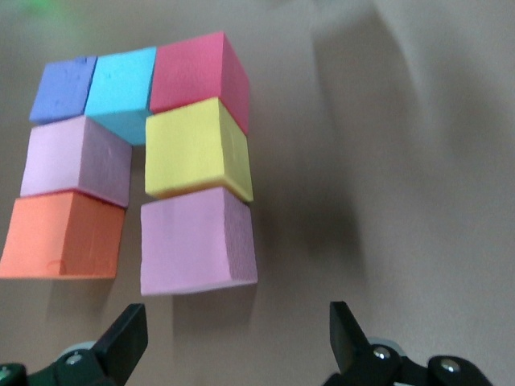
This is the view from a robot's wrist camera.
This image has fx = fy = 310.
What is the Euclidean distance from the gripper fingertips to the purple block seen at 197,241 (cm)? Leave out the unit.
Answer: 4.9
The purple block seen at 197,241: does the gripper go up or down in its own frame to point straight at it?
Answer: up
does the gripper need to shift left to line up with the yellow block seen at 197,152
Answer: Yes.
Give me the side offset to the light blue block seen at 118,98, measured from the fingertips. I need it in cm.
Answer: left: 10.2
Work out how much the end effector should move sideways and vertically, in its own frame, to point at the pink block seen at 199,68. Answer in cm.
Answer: left: 3.4; up: 14.5
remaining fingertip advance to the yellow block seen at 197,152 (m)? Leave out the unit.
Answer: 0.055
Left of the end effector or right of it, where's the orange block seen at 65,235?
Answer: left
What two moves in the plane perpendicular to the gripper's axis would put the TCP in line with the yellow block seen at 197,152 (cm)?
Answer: left: 3.0; up: 8.2
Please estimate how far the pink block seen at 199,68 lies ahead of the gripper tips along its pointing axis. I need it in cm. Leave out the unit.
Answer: 8.8
